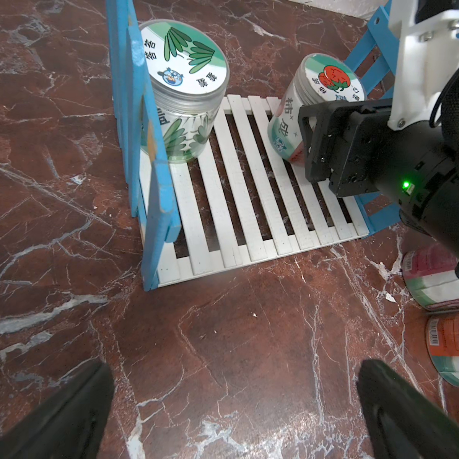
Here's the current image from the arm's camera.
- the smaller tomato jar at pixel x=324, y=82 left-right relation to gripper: Right
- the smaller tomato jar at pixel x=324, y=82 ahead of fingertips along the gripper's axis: 24.5cm
